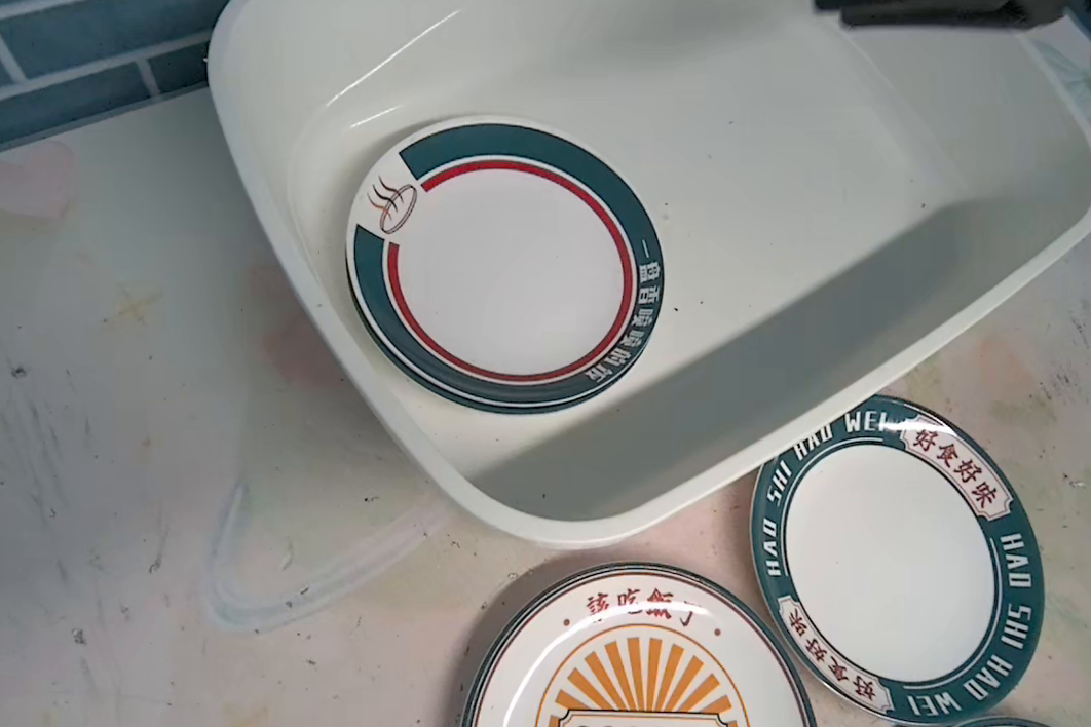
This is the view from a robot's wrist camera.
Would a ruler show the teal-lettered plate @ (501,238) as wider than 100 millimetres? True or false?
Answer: true
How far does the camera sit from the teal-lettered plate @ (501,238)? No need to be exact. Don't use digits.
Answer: three hundred ninety-eight millimetres
